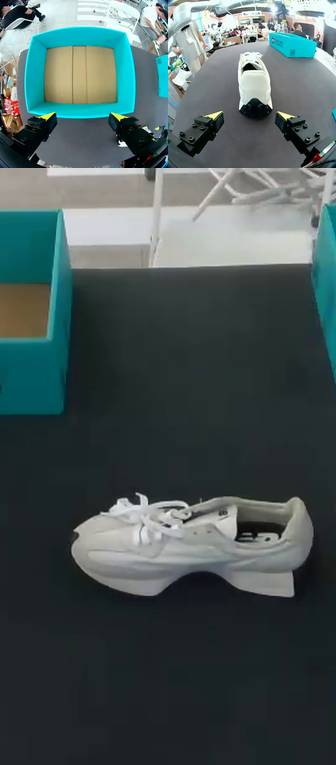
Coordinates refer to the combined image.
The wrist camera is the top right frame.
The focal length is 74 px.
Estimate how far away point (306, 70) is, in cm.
29.9
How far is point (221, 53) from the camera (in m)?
0.644
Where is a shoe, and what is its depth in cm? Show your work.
Pixel: (253, 84)
Edges: (238, 85), (270, 84)
Span in pixels = √((270 − 238)² + (85 − 84)²) = 32 px
True span ≈ 5.5 cm
Depth = focal length × true span / span in pixels = 74 × 5.5 / 32 = 12.7 cm
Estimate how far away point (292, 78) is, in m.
0.269
